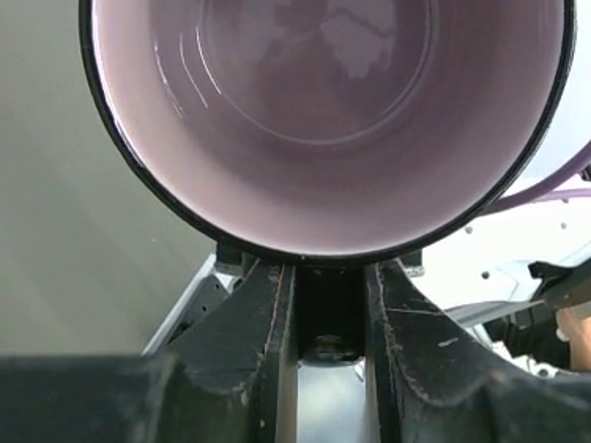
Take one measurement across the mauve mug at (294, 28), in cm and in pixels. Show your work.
Real size ≈ 8.8 cm
Edge pixels: (82, 28), (572, 28)
Apparent size = 572 - 82 = 490 px
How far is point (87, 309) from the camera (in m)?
0.508
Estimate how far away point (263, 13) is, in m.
0.143
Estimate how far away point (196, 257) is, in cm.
67.1
